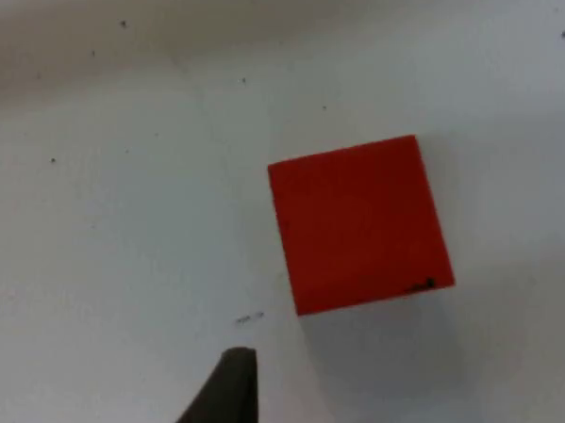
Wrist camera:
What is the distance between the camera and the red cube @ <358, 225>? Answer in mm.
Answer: 175mm, roughly.
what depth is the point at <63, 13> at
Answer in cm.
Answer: Its depth is about 24.3cm.
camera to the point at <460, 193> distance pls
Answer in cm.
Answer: Close to 23.1cm.
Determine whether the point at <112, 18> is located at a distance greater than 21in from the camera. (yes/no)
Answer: no
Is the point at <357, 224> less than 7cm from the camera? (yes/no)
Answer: no
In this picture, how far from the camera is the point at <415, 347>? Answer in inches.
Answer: I'd estimate 8.6in.
